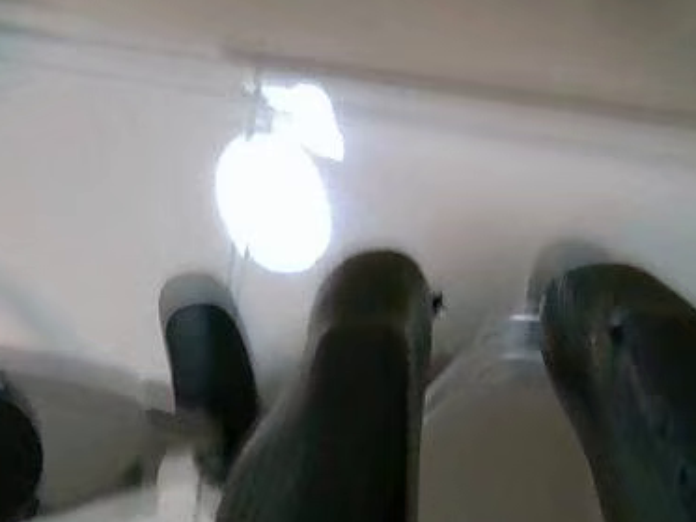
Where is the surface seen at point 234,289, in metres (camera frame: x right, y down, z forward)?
(-0.102, 0.026, 0.709)

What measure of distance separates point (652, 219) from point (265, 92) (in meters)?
0.353

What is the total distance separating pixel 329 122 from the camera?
0.659m

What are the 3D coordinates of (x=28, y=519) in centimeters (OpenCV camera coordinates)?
(-16.8, 13.7, 42.8)

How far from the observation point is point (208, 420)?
0.625 m

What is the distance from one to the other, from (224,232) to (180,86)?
137 mm

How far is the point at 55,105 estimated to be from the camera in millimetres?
753

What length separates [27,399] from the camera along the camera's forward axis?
0.440 m

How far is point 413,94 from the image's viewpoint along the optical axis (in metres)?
0.627

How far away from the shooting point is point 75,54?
2.397 ft

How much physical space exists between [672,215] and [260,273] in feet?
1.193

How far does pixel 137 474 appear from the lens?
0.515 m

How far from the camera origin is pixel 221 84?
69.1cm

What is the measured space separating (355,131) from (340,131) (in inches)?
0.52

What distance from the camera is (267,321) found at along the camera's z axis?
0.696m

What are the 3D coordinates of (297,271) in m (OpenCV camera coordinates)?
(-0.044, 0.009, 0.688)
